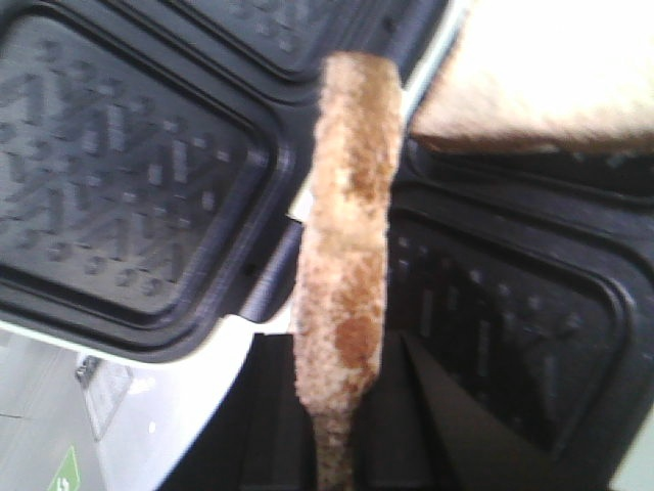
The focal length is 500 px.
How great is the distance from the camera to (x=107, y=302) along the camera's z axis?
0.213 metres

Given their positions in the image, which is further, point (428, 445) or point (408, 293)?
point (408, 293)

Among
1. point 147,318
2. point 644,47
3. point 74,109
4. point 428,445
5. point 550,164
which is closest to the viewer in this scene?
point 428,445

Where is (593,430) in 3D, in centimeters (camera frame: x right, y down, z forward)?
(7.1, 5.1, 13.3)

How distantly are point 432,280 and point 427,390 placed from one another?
111 mm

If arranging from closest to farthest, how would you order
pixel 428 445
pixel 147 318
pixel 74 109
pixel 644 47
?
pixel 428 445, pixel 644 47, pixel 74 109, pixel 147 318

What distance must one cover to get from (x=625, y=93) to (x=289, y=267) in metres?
0.152

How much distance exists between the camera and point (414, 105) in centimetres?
23.7

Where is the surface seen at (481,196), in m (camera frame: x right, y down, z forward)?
(0.060, -0.014, 0.191)

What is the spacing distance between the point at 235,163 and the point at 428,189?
86 mm

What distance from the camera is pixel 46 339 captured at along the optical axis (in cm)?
20.6

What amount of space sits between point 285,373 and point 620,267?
106mm

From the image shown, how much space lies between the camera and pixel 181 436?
1.214 feet

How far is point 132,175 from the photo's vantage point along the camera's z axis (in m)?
0.209

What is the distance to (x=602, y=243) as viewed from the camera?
0.152 meters

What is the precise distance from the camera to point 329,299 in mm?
84

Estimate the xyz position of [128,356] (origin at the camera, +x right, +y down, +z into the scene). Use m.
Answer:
(-0.085, 0.054, 0.221)

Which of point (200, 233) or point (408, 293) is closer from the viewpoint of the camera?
point (408, 293)

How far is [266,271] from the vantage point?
0.784 feet

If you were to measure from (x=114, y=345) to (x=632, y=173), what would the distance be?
0.205 m

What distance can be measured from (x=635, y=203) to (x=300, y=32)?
0.150m

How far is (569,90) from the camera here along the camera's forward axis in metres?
0.164
